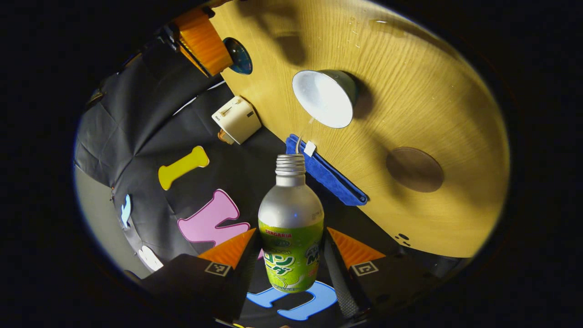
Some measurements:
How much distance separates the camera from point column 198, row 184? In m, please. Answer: approximately 0.56 m
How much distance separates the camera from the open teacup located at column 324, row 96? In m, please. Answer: approximately 0.10 m
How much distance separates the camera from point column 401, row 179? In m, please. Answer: approximately 0.16 m
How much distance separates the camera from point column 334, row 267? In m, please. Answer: approximately 0.08 m
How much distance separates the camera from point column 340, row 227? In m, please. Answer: approximately 0.46 m
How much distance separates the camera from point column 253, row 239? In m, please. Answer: approximately 0.11 m
